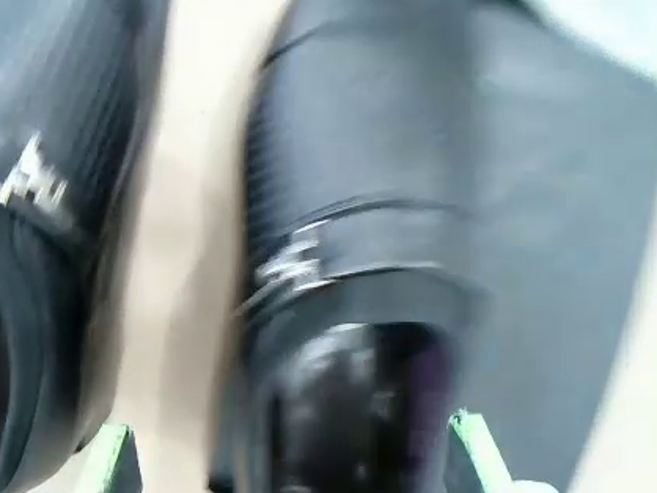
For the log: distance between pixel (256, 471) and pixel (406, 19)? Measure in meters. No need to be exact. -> 0.18 m.
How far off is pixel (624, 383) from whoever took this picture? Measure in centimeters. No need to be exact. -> 38 cm.
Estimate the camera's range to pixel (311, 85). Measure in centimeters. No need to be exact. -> 20 cm.
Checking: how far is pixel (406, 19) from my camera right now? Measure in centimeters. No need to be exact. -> 21 cm.
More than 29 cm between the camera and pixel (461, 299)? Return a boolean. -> False
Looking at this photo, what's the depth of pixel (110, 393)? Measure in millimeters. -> 306 mm.
